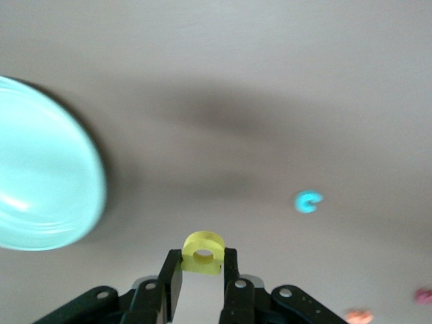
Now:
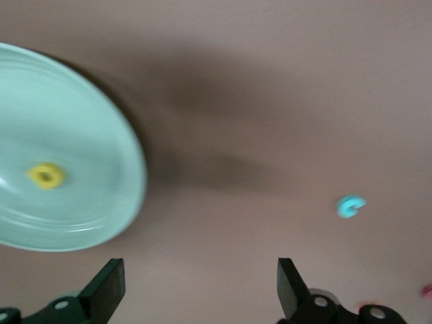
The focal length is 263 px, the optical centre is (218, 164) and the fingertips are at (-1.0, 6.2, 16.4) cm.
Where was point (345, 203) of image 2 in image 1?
[302, 197]
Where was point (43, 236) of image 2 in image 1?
[26, 237]
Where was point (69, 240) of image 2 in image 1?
[46, 240]
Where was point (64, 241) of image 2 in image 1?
[42, 241]
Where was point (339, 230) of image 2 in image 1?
[298, 225]
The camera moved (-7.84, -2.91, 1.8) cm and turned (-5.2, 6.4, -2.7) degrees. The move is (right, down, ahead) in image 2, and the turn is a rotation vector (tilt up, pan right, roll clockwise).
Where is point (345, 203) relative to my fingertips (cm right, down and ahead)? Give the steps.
Same point in image 1: (302, 197)
Lens distortion: small
Without the rotation = (302, 197) rotated by (5.2, -6.4, 2.7) degrees = (269, 175)
Disparity in x = 269 - 345 = -76 px
Pixels from centre = 269 - 218 = 51 px
Depth = (focal length * move right - pixels from centre * move ahead) / disparity = (263 * (-7.84) - 51 * 1.8) / (-76) = (-2061.92 - 91.8) / (-76) = -2153.72 / (-76) = 28.3 cm
Right of the camera ≈ 13.9 cm
Down from the camera ≈ 4.2 cm
From the fingertips = (right, down, depth) - fingertips = (13.9, 4.2, 28.3) - (-1.0, 6.2, 16.4) = (14.9, -2.0, 11.9) cm
Would the fingertips close on that exact spot? no
